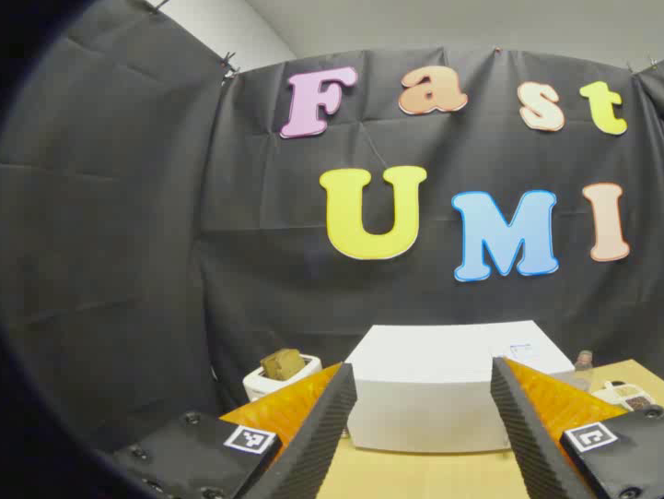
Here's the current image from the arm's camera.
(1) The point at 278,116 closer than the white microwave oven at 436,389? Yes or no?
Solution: no
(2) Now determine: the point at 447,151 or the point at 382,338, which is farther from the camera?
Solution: the point at 447,151
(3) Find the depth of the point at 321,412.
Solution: 10.4 centimetres
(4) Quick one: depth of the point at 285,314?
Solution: 96.3 centimetres
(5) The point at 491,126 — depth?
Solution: 82.6 centimetres
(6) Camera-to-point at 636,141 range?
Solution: 62.1 centimetres
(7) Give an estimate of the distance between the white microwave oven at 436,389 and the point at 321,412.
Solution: 41.6 centimetres
